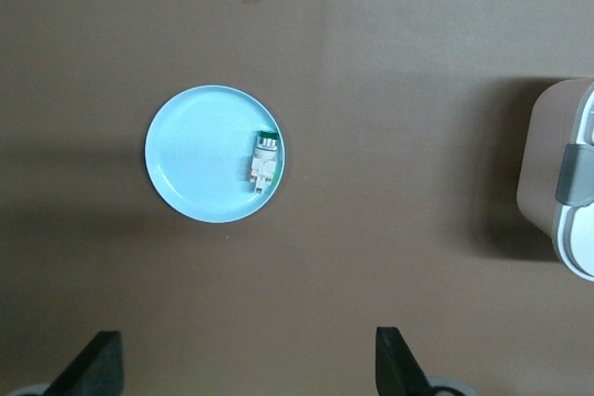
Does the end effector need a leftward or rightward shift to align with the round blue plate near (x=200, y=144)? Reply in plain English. From the hand's current position, the round blue plate near (x=200, y=144) is to the left.
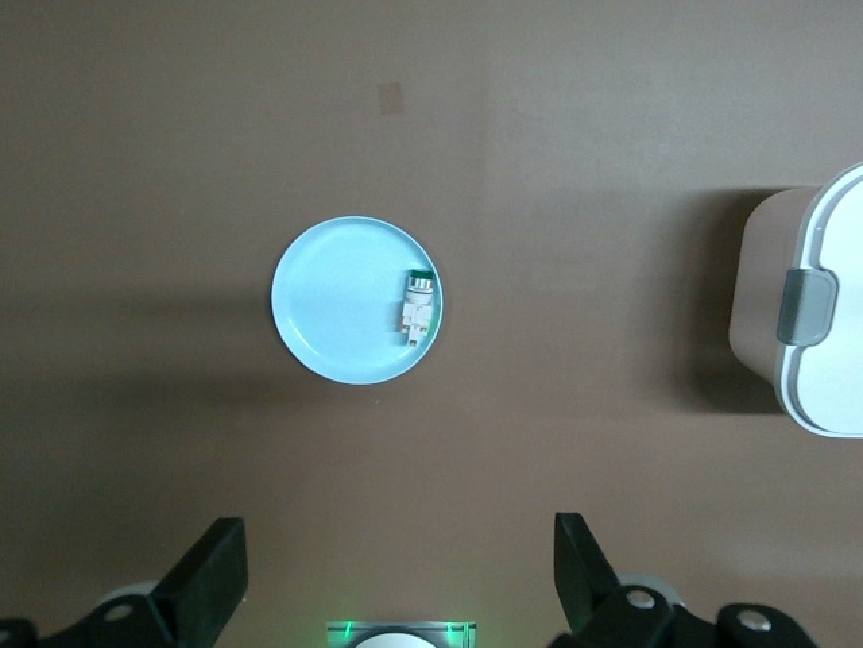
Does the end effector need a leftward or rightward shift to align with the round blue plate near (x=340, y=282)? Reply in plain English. From the hand's current position, the round blue plate near (x=340, y=282) is to the left.
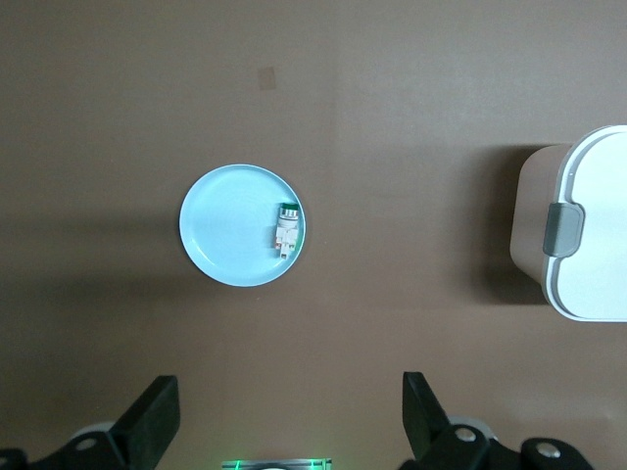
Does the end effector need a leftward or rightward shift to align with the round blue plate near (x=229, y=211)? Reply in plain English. From the hand's current position, the round blue plate near (x=229, y=211) is to the left.
